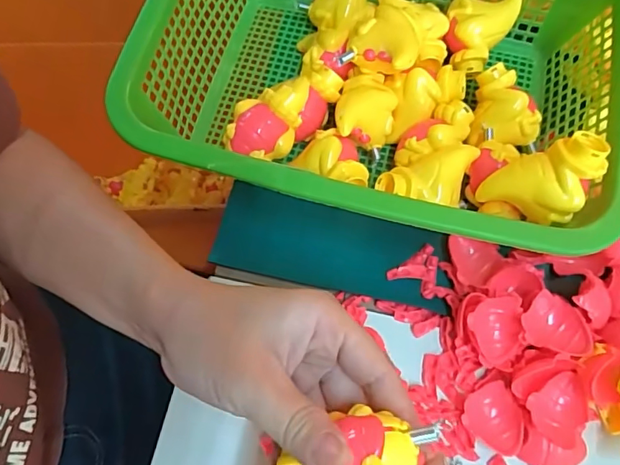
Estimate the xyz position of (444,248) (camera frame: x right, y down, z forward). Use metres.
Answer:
(0.104, 0.012, 0.381)

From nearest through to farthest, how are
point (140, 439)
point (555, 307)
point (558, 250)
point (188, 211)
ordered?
1. point (558, 250)
2. point (555, 307)
3. point (140, 439)
4. point (188, 211)

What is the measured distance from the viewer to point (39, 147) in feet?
1.01

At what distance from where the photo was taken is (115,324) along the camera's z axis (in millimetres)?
267

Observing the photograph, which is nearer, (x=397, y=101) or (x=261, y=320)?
(x=261, y=320)

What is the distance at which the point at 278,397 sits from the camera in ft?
0.68

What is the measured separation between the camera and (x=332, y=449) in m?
0.19

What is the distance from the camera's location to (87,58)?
76.3cm

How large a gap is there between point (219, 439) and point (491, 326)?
0.652ft

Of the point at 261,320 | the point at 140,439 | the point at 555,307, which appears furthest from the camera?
the point at 140,439

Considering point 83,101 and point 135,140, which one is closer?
point 135,140

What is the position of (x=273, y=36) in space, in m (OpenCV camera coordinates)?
(-0.034, -0.187, 0.461)

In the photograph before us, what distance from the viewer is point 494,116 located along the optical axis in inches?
15.04

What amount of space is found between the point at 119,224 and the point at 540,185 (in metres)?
0.26

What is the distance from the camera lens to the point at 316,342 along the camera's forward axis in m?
0.22

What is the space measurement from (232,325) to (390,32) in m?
0.25

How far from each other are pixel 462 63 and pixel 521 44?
76 mm

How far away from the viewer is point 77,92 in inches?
31.61

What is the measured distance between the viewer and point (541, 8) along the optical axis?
41.6cm

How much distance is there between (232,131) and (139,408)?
0.754 feet

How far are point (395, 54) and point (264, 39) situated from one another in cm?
17.0

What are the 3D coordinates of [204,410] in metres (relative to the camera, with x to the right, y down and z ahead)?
(-0.070, 0.118, 0.329)
